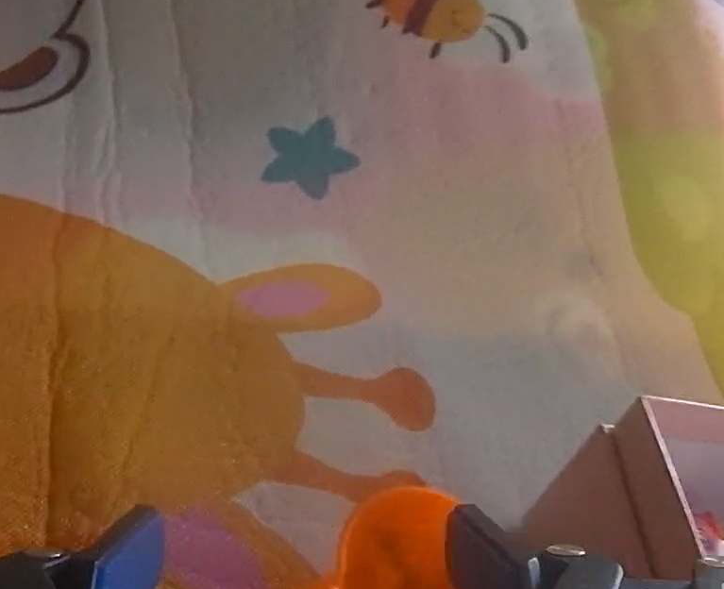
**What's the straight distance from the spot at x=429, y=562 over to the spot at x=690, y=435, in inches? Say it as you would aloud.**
four inches

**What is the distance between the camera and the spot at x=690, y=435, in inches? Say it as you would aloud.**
eight inches

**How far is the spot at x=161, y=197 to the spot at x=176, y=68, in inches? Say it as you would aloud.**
three inches

